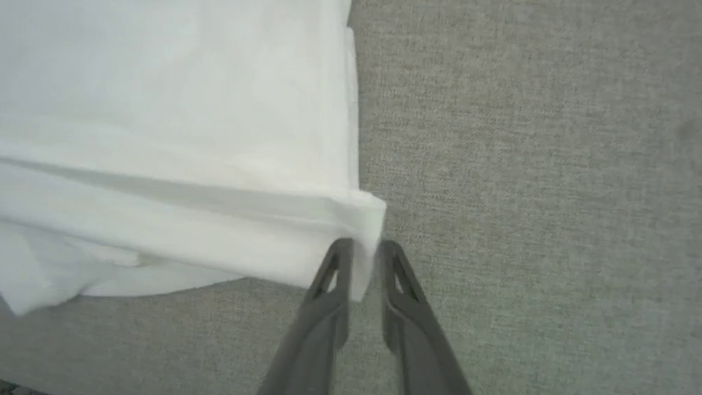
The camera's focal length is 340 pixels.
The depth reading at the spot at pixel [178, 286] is 15 centimeters.
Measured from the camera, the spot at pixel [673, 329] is 11 centimeters away.
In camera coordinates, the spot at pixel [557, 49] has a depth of 13 centimeters.
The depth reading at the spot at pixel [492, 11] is 13 centimeters.
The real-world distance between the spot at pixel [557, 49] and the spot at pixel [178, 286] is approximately 18 centimeters.
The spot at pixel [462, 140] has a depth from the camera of 13 centimeters.
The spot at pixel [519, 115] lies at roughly 13 centimeters from the camera.
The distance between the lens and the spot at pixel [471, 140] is 13 centimeters.
